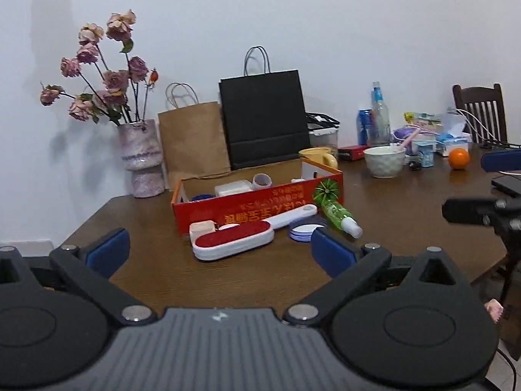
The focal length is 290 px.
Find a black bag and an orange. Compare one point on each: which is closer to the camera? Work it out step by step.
Black bag: at (263, 109), depth ≈ 85.8 cm
Orange: at (458, 159), depth ≈ 54.7 cm
Compare the depths: 54.7 < 85.8
Closer to the camera: orange
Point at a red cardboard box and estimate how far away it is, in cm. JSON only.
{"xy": [253, 205], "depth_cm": 50.3}
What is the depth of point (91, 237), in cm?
56.9
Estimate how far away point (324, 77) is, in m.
0.957
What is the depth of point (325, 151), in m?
0.788
